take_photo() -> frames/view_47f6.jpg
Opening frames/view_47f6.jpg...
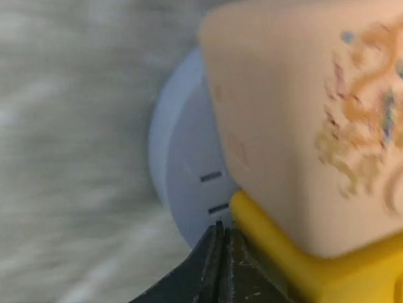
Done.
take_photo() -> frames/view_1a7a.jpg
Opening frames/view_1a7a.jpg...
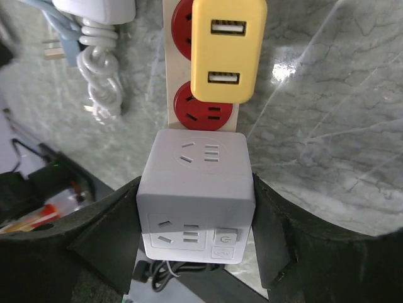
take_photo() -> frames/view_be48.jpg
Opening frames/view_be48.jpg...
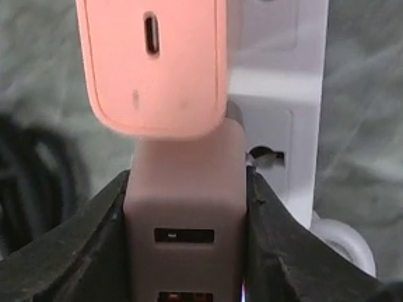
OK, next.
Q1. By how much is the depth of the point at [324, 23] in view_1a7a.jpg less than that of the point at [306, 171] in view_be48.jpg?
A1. 0.028 m

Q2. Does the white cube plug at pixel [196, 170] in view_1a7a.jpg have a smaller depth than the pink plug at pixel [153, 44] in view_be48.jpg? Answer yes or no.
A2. no

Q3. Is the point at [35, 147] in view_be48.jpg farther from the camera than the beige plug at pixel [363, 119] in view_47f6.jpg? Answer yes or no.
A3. yes

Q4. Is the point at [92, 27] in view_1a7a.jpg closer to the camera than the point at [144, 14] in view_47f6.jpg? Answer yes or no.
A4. no

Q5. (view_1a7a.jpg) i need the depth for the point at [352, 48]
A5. 0.125 m

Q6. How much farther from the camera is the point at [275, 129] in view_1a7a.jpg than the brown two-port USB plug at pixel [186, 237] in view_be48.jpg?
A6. 0.058 m

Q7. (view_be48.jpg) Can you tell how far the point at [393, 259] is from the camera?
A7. 0.206 m

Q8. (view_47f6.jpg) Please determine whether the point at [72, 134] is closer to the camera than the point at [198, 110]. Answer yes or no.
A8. no

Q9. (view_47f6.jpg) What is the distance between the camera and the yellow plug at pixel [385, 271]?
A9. 0.099 m

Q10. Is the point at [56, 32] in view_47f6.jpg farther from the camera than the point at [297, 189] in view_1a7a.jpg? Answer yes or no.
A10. no

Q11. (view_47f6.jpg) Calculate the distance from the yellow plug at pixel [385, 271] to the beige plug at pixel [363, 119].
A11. 0.040 m

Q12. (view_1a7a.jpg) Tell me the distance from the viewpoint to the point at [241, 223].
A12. 0.127 m

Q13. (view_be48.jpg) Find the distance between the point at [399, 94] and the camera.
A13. 0.172 m

